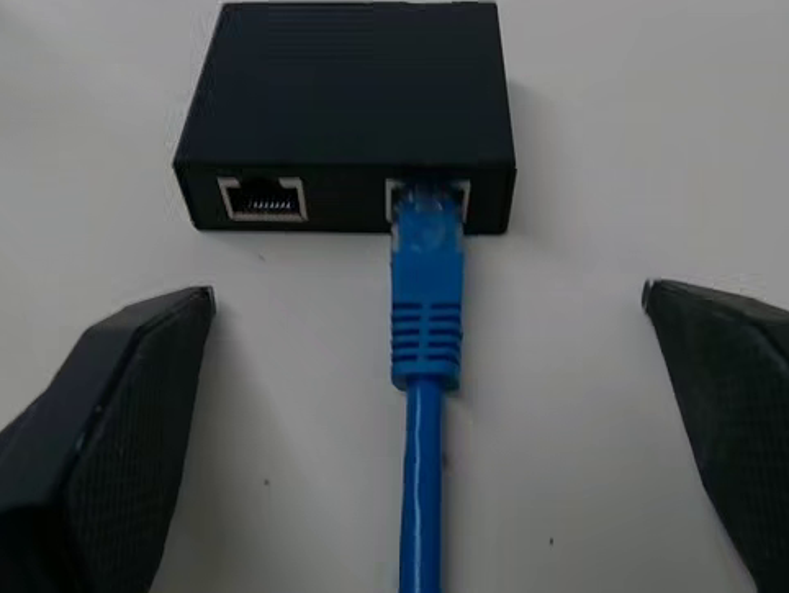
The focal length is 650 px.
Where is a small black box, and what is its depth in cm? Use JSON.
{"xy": [331, 104], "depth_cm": 11.7}
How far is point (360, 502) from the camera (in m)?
0.09
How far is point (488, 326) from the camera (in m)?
0.11
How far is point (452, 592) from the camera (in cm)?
8.6
